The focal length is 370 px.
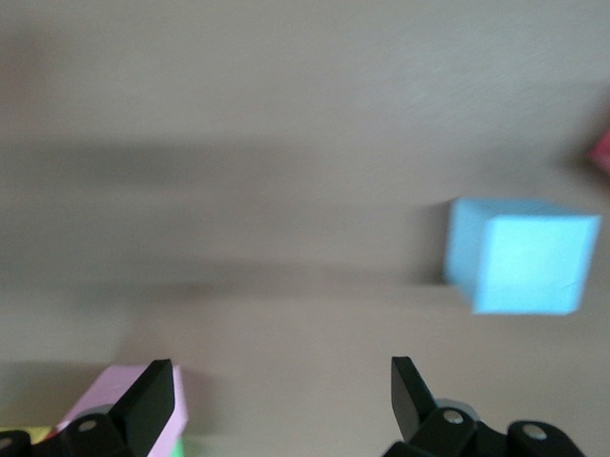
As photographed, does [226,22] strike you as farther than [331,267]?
No

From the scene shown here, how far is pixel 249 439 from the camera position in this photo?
33.4 cm

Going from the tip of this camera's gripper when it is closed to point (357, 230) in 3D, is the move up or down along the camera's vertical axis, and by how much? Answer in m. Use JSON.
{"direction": "up", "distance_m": 0.059}

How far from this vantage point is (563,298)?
0.22m

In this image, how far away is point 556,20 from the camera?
23.1cm

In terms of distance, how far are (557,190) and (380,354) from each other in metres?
0.18

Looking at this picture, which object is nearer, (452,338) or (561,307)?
(561,307)

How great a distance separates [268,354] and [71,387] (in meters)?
0.18

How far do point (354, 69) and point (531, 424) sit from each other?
216 mm

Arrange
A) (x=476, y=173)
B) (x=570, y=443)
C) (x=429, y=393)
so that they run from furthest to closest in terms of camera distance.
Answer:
(x=476, y=173) > (x=429, y=393) > (x=570, y=443)

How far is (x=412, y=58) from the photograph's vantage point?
23.9cm

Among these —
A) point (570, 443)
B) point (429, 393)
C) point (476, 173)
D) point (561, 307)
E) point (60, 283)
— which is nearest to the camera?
point (570, 443)

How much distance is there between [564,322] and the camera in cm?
29.2

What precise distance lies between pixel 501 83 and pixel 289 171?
154mm

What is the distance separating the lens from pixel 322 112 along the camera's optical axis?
251 millimetres

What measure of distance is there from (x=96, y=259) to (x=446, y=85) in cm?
28.5

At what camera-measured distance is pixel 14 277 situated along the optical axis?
0.955 ft

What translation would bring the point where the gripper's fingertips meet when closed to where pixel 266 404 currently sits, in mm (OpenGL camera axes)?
(-25, -94, -159)

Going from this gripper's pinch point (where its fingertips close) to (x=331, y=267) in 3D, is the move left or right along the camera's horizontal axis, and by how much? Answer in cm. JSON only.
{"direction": "right", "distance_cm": 2.9}

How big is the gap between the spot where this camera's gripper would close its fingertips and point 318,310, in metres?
0.13

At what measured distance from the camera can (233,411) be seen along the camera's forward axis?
0.33 metres

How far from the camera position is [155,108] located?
25.3cm

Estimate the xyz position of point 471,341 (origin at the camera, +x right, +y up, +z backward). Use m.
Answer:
(0.134, -0.091, -0.299)

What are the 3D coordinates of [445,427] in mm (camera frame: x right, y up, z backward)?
(38, -54, -100)

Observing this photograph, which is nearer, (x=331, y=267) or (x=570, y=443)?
(x=570, y=443)

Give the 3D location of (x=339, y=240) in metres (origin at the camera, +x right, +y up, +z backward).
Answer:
(0.024, -0.008, -0.277)

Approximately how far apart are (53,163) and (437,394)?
35.5 centimetres
